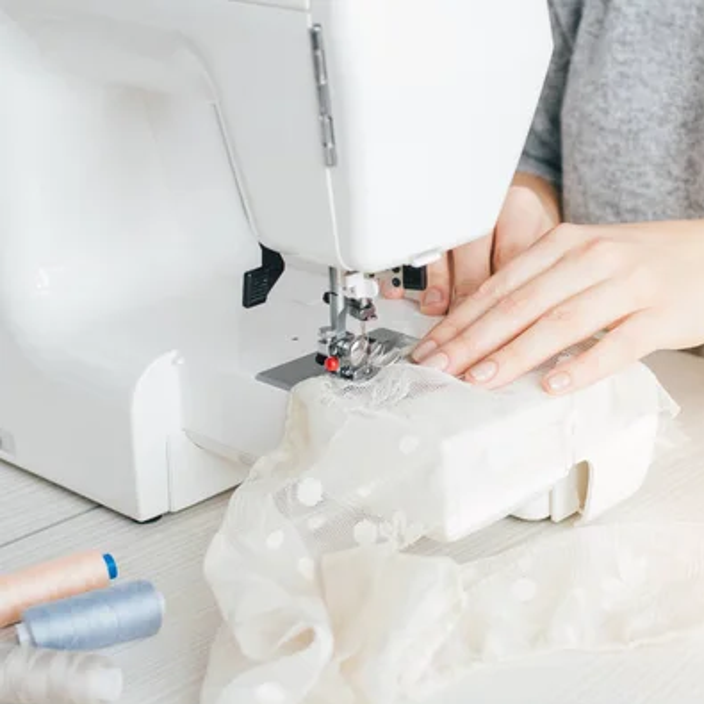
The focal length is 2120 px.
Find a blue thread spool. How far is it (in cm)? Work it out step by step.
Pixel: (95, 619)
Opposite edges: (18, 633), (164, 605)
Span in the image = sqrt((164 - 18)^2 + (633 - 605)^2) = 149 px
Actual span: about 7.8 cm
Distance = focal length * actual span / span in the image = 2120 * 7.8 / 149 = 111.0 cm
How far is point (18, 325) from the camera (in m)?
1.320
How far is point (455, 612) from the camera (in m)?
1.134
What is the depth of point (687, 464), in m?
1.330
